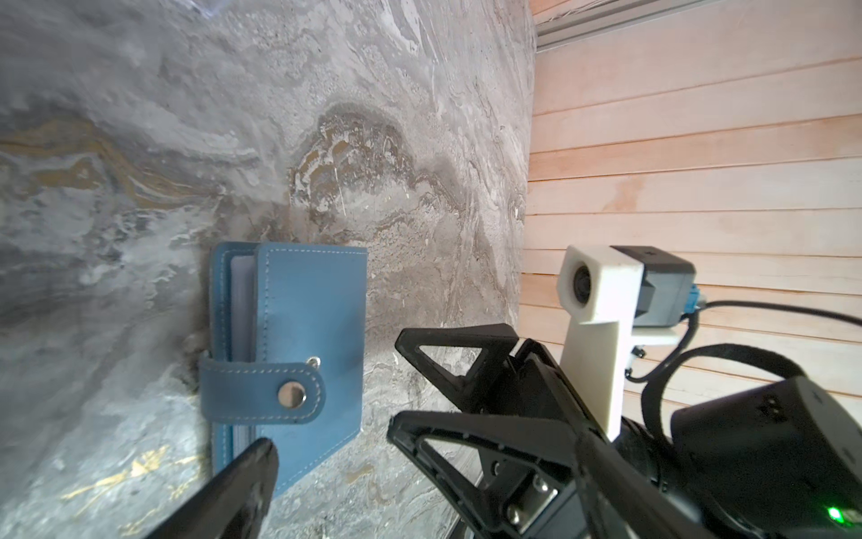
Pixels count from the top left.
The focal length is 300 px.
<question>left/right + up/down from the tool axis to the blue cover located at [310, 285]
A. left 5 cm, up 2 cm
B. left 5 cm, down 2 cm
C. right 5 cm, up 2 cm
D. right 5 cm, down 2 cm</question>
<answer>A</answer>
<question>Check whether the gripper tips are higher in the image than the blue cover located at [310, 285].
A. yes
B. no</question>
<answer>B</answer>
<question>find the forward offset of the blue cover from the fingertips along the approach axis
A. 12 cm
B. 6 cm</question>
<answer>B</answer>
